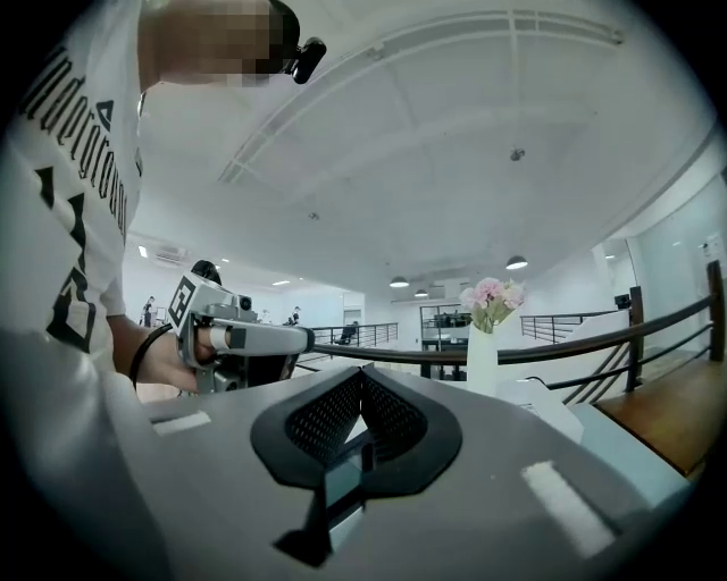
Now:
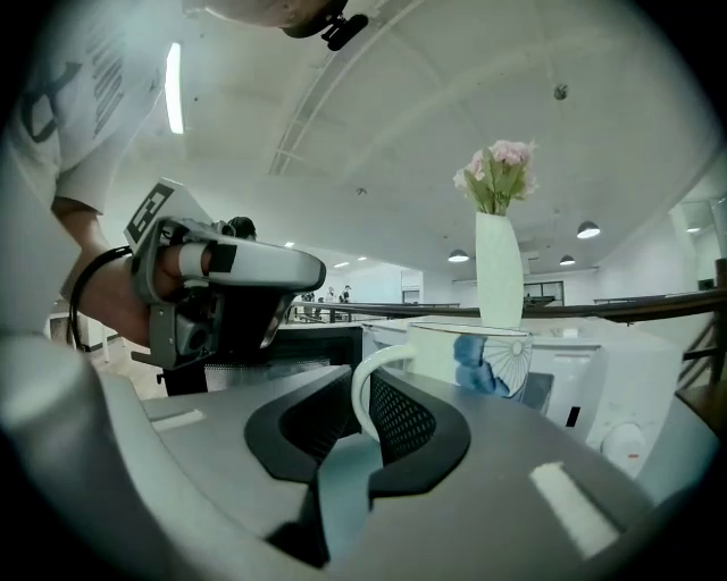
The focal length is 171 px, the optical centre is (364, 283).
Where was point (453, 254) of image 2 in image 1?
[395, 281]
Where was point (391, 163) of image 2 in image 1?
[346, 192]
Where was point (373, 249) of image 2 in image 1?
[319, 273]
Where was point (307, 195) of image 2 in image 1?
[255, 212]
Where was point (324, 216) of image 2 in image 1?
[271, 236]
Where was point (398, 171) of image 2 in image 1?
[351, 200]
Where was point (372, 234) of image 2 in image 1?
[318, 258]
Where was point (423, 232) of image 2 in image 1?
[367, 257]
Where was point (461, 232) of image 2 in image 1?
[404, 260]
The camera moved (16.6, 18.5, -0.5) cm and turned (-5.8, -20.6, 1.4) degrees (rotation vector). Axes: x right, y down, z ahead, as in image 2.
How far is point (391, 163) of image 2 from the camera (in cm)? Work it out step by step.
Match in image 1: (346, 192)
Lens distortion: too large to triangulate
Depth ~ 275.0 cm
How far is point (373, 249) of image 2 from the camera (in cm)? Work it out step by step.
Match in image 1: (319, 273)
Lens distortion: small
Without the rotation = (319, 273) rotated by (5.8, 20.6, -1.4) degrees = (381, 256)
Parallax in x = 381 - 373 = 8 px, too small to triangulate
Depth ~ 427.9 cm
